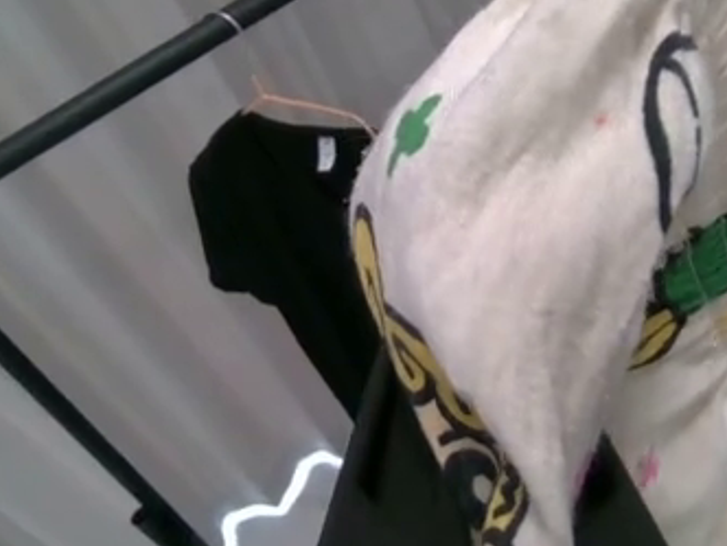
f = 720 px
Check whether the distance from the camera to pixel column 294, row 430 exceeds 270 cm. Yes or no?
No.

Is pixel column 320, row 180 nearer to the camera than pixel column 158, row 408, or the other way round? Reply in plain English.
Pixel column 320, row 180.

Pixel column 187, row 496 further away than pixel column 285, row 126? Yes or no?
Yes.

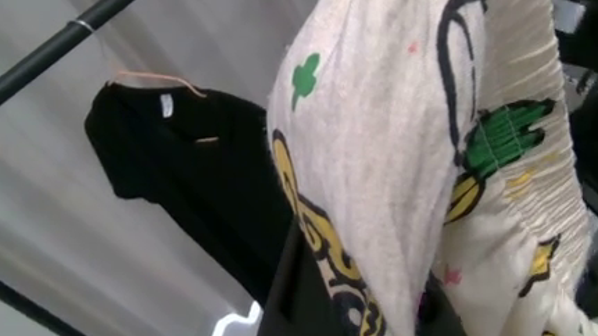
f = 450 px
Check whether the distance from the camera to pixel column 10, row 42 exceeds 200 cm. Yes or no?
No.

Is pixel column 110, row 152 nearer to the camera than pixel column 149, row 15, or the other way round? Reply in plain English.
Pixel column 110, row 152.

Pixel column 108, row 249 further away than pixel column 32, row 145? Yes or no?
Yes.

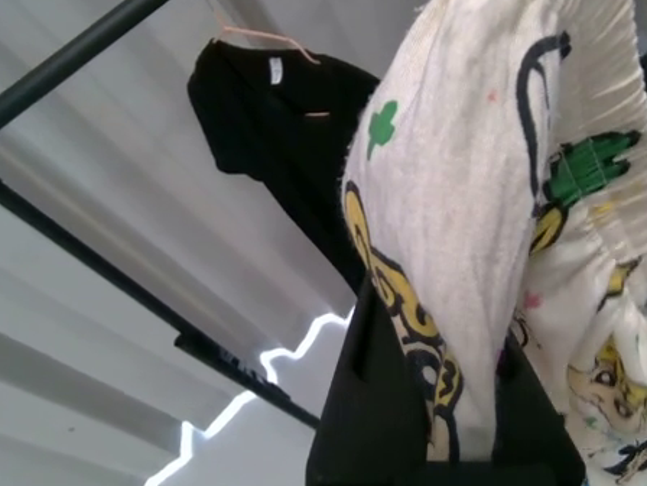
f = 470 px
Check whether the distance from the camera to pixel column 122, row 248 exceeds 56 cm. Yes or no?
Yes.

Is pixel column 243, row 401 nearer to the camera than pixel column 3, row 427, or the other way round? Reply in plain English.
Pixel column 3, row 427.

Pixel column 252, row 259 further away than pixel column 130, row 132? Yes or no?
Yes.

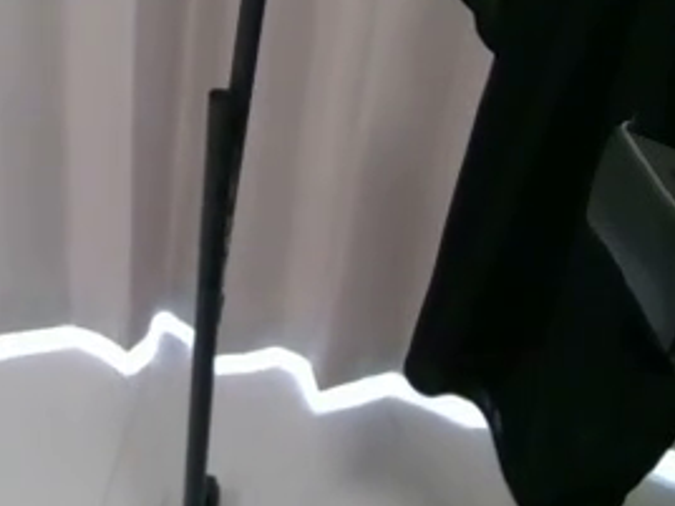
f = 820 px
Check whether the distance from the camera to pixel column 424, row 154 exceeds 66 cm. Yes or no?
Yes.

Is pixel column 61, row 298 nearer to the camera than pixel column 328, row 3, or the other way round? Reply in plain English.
Pixel column 328, row 3.

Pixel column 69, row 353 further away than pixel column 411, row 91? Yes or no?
Yes.

